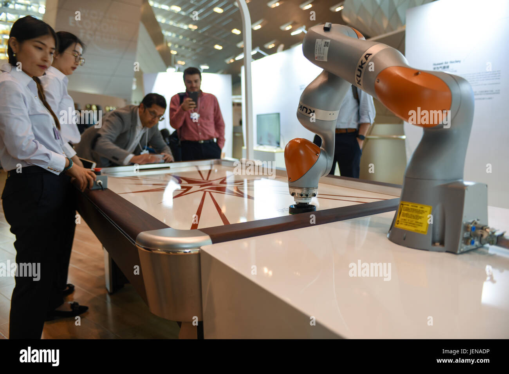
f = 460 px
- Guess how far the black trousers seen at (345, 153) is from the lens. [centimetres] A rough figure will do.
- 391 centimetres
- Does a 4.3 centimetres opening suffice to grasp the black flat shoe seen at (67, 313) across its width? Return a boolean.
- false
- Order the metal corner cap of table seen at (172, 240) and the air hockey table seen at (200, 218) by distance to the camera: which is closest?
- the metal corner cap of table
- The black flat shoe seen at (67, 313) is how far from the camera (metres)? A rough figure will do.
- 2.80 metres
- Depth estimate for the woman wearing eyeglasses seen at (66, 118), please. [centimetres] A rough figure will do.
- 269 centimetres
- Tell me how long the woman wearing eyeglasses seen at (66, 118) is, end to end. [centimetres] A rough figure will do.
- 155 centimetres
